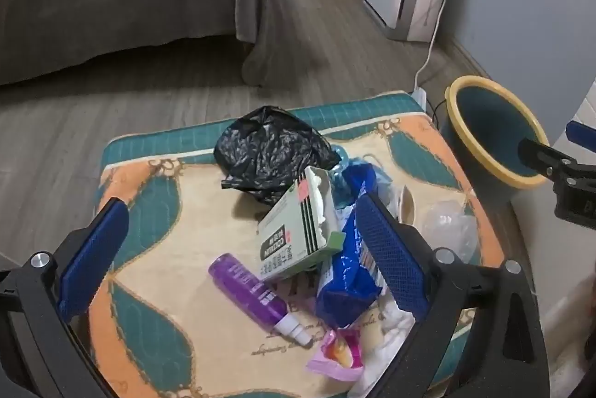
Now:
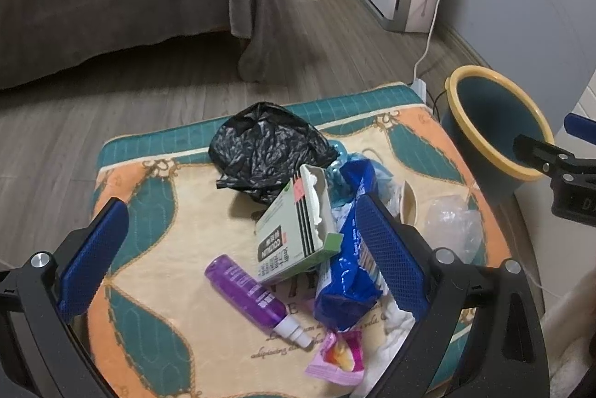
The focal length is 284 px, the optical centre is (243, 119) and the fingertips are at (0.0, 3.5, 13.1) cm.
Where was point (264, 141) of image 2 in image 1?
[269, 143]
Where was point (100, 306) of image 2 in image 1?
[102, 301]
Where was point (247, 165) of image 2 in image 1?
[252, 167]
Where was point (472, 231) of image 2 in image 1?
[467, 235]
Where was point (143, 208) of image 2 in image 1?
[147, 206]
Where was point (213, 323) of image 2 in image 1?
[214, 320]
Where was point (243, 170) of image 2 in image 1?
[247, 171]
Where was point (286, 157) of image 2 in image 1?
[289, 159]
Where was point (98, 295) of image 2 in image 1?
[100, 291]
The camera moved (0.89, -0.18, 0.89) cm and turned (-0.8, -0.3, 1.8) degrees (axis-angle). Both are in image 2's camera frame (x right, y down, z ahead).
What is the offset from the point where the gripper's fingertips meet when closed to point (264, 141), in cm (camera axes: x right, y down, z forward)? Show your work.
In image 1: (269, 143)
Lens distortion: small
With the camera's turn undone = (269, 143) rotated by (0.8, 0.3, -1.8) degrees = (271, 138)
Shift in x = 271 - 264 = 7 px, too small to triangulate
Estimated depth ~ 33.2 cm
Right of the camera = (x - centre x) * depth / focal length = (264 - 243) * 33.2 / 284 = 2.5 cm
Down from the camera = (y - centre y) * depth / focal length = (141 - 119) * 33.2 / 284 = 2.6 cm
From the fingertips = (right, down, depth) - fingertips = (2.5, 2.6, 33.2) - (0.0, 3.5, 13.1) = (2.5, -0.9, 20.1) cm
Is that point where the fingertips would close? no
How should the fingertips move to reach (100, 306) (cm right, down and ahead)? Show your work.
In image 1: (102, 301)
Lens distortion: too large to triangulate
Estimated depth ~ 23.6 cm
Right of the camera ~ -16.1 cm
Down from the camera ~ 20.9 cm
From the fingertips = (right, down, depth) - fingertips = (-16.1, 20.9, 23.6) - (0.0, 3.5, 13.1) = (-16.1, 17.4, 10.5) cm
Is that point where the fingertips would close? no
